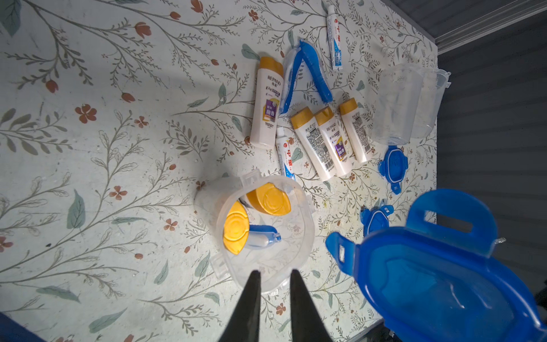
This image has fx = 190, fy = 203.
For the tool tip to get to the toothpaste tube at <333, 30>, move it 11 cm right, 14 cm up and 35 cm forward.
